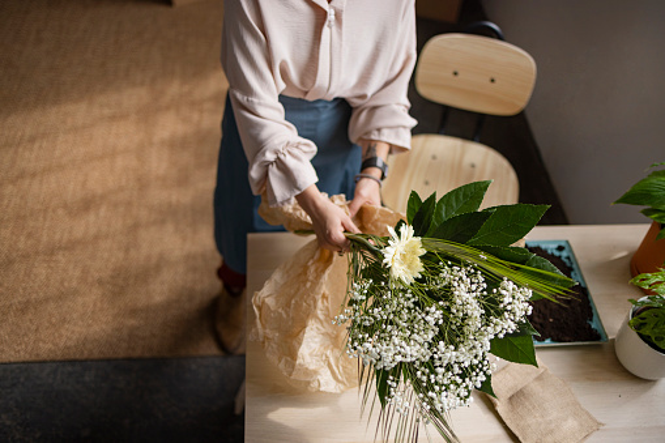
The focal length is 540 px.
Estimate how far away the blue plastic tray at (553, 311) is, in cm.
133.5
